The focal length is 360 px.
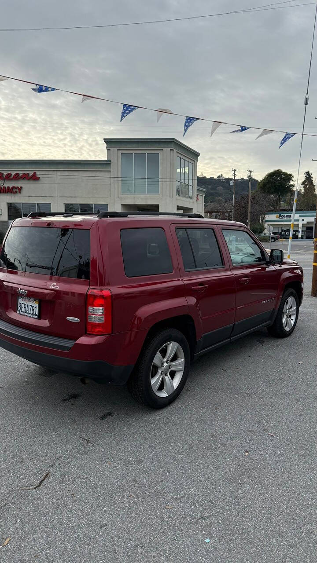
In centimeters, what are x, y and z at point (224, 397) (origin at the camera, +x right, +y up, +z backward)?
(66, -116, -355)

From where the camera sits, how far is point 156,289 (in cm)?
310

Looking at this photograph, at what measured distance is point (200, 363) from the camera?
14.7ft

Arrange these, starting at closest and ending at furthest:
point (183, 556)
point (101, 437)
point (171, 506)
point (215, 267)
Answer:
point (183, 556), point (171, 506), point (101, 437), point (215, 267)

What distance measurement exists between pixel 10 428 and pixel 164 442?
50.9 inches

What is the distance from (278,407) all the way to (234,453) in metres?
0.91

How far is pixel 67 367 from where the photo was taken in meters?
2.85

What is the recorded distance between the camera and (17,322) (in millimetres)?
3234

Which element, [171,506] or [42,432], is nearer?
[171,506]

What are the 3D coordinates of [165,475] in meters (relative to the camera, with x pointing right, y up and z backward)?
(0.05, -1.32, -2.42)

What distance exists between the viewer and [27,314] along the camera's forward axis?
3.15 m

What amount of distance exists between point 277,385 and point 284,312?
189cm

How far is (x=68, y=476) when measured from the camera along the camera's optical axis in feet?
7.90

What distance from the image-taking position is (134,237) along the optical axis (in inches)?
121

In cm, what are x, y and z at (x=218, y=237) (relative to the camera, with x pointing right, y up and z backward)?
(70, 51, -412)

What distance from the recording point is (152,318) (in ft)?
9.92

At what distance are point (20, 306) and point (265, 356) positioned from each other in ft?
10.3

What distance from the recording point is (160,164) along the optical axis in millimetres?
30500

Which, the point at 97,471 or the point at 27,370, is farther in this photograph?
the point at 27,370

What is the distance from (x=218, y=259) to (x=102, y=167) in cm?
2850

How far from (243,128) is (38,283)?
9.92 meters

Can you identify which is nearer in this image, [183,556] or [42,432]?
[183,556]

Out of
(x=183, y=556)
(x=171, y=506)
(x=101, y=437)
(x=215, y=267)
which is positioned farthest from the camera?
(x=215, y=267)
